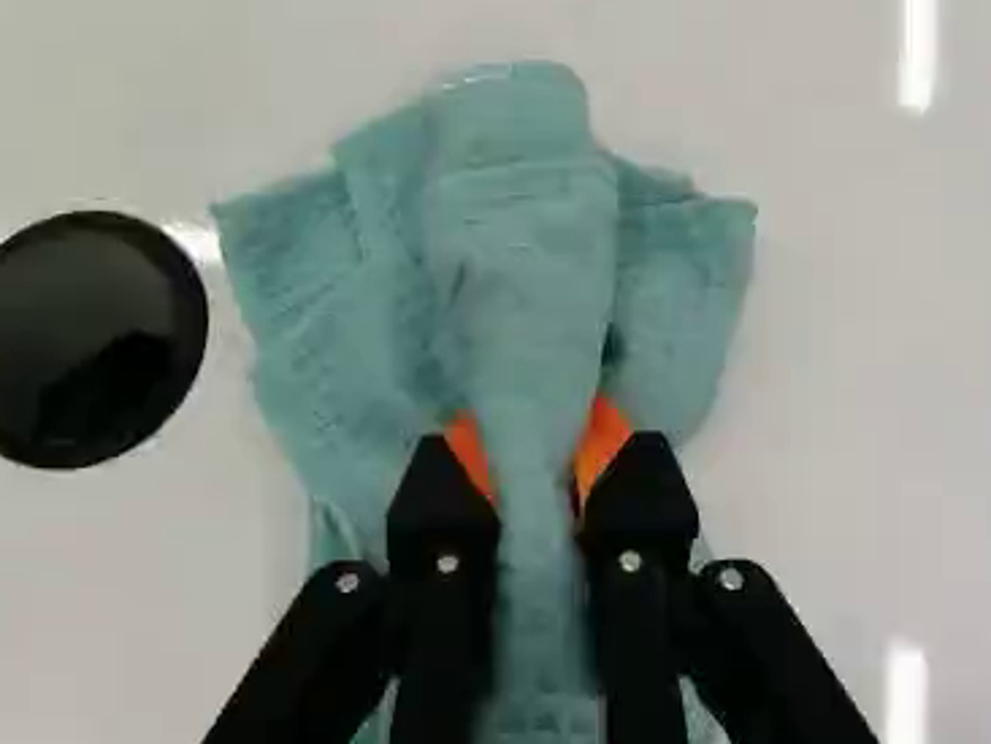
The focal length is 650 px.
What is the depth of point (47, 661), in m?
0.202
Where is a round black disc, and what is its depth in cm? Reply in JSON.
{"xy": [77, 339], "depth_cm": 22.1}
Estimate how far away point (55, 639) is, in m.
0.203
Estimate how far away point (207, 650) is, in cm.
20.2
